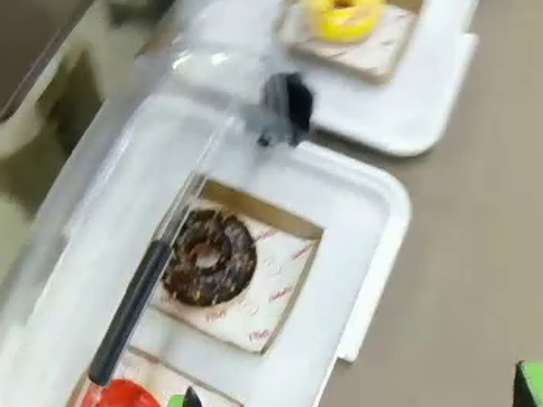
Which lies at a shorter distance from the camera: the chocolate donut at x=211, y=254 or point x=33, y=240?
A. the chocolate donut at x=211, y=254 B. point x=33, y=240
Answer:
B
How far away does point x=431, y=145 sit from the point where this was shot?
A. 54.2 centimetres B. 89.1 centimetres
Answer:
A
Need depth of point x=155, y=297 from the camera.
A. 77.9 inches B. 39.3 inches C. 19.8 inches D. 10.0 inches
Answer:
C
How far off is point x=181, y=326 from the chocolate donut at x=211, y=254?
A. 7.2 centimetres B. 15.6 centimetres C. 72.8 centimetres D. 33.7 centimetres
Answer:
A
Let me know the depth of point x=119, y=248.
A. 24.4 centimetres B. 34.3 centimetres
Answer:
B
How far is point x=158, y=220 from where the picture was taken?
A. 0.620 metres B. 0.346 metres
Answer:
B
